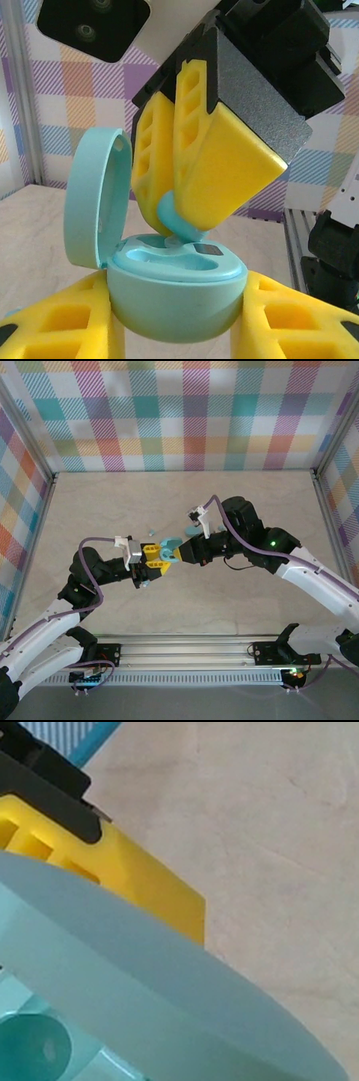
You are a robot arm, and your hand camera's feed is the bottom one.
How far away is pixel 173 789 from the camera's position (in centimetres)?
57.4

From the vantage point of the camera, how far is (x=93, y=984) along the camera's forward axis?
0.06 m

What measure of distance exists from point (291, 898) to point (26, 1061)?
36.5cm

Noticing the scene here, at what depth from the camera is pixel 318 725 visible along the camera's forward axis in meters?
0.51

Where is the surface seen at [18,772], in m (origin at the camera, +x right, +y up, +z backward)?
(-0.034, 0.027, -0.130)

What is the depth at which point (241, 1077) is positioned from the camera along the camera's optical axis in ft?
0.21

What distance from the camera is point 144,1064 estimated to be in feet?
0.20

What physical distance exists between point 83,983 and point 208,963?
0.02m

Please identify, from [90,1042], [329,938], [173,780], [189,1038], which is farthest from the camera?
[173,780]

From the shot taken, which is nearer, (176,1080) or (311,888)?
(176,1080)

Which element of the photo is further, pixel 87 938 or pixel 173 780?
pixel 173 780

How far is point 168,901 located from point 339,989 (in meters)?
0.31

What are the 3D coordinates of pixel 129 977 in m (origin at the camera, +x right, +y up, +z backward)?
(-0.005, -0.008, -0.063)

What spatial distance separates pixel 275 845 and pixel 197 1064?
16.99 inches

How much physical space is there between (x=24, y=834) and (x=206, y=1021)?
0.07m

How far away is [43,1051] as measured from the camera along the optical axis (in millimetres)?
111

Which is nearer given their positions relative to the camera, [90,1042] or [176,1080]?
[176,1080]

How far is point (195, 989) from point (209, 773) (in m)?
0.50

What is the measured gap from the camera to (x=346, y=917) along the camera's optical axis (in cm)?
42.7

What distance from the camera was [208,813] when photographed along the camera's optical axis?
0.54 meters

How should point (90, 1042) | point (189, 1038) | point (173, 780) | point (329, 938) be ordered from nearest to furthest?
point (189, 1038)
point (90, 1042)
point (329, 938)
point (173, 780)

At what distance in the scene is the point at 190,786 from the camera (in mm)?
563

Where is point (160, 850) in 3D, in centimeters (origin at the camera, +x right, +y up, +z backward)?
(-1.8, 4.5, -55.4)
